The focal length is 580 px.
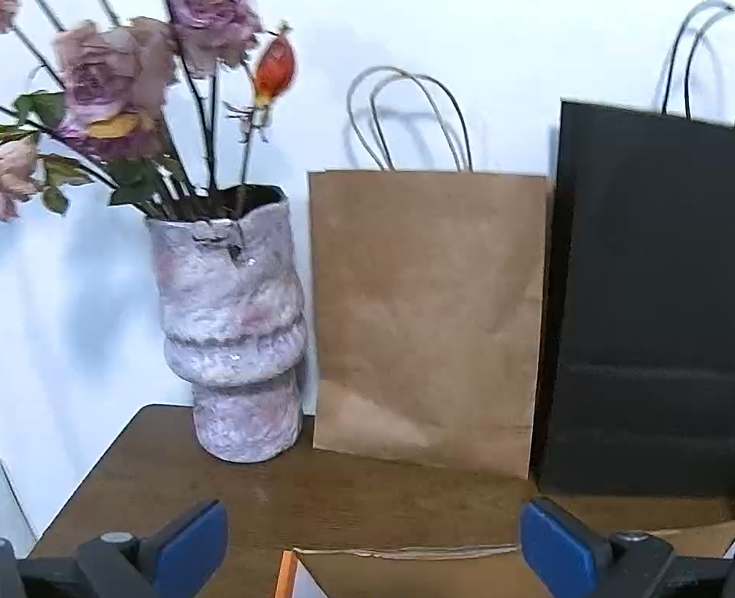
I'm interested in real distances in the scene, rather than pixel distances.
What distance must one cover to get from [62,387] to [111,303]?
16.6 cm

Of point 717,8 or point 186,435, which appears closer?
point 717,8

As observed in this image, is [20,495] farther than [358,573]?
Yes

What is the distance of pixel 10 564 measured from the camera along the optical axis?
7.6cm

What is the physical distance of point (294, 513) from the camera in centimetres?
46.3

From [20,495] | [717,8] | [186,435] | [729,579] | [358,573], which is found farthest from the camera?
[20,495]

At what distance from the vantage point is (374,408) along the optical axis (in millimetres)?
526

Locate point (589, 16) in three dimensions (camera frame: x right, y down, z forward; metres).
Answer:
(0.186, -0.246, 0.432)

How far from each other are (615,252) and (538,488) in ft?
0.720

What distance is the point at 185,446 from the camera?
0.554 meters

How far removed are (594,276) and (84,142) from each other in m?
0.365

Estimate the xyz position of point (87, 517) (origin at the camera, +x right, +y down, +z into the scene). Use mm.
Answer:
(-252, 188, 451)

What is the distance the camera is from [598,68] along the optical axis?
447mm

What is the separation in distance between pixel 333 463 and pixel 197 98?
34.1 cm

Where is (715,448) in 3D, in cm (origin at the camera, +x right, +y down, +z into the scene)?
(30.5, 12.3, 43.2)

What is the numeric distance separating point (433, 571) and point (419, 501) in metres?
0.133

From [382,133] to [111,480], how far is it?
0.408m

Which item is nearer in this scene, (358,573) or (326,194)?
(358,573)

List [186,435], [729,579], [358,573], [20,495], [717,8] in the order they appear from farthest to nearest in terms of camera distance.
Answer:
[20,495]
[186,435]
[717,8]
[358,573]
[729,579]

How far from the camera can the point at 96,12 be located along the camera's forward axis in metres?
0.484

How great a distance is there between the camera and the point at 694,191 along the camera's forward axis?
374 millimetres

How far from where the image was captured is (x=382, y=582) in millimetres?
346

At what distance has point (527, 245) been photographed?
1.493 ft
